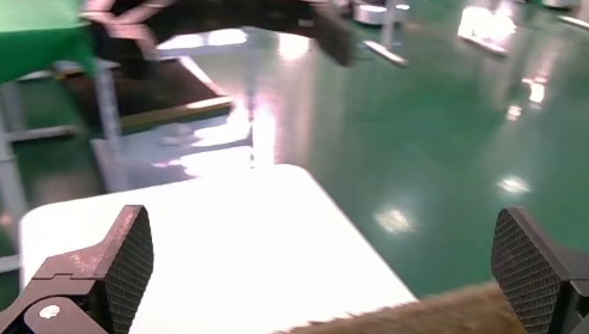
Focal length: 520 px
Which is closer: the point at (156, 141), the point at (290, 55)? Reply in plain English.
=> Closer: the point at (156, 141)
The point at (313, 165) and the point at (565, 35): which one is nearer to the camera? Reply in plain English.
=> The point at (313, 165) is in front.
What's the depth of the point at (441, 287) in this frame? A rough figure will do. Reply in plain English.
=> It's about 1.8 m away.
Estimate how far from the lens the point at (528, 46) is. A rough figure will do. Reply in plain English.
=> Around 4.0 m.
